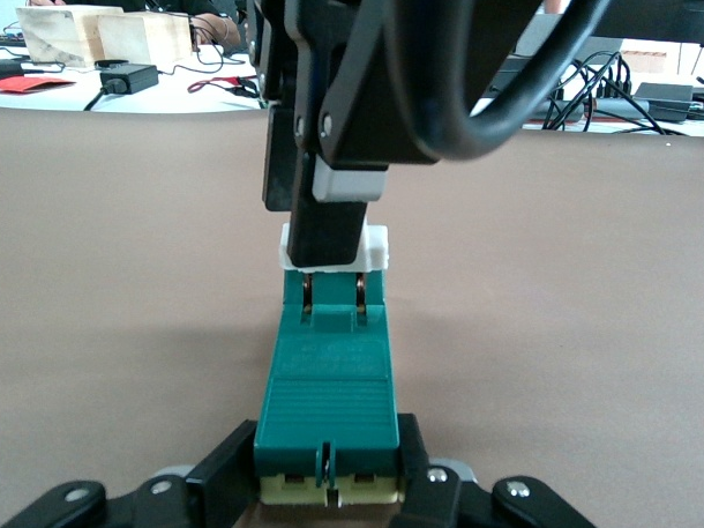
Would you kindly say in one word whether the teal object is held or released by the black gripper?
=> Held
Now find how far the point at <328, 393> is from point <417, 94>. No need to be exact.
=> 4 in.
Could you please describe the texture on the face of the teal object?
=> It has fine parallel ridges running across it.
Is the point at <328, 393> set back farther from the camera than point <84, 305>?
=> No.
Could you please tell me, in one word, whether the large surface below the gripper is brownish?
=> Yes
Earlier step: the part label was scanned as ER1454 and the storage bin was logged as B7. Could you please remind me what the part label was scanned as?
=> It was ER1454.
